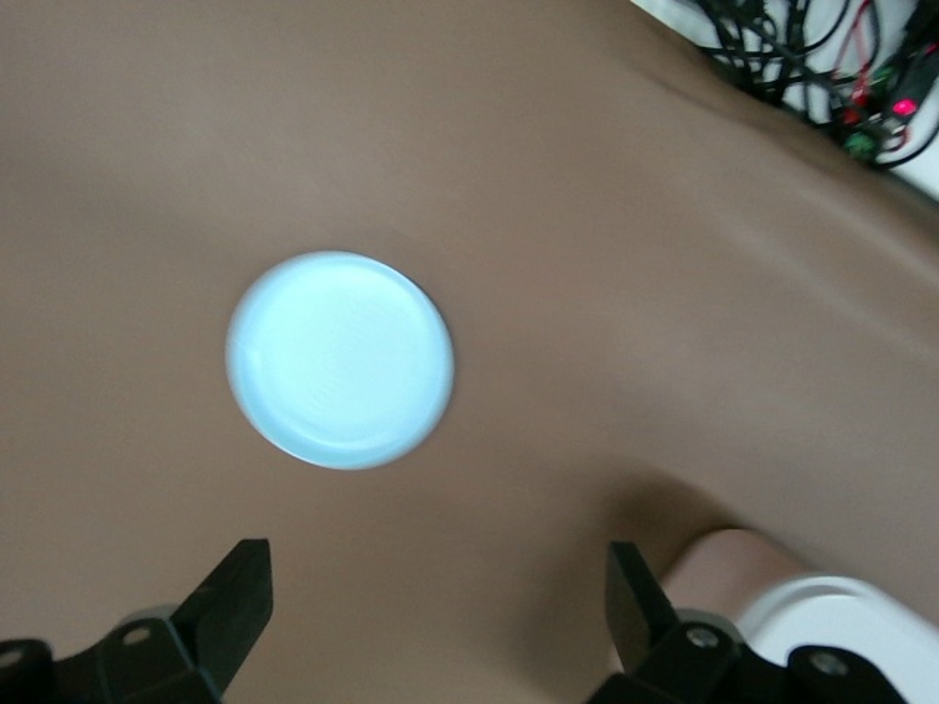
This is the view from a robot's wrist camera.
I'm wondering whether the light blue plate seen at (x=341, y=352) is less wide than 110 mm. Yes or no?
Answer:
no
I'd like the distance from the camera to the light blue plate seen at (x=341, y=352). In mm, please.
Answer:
499 mm
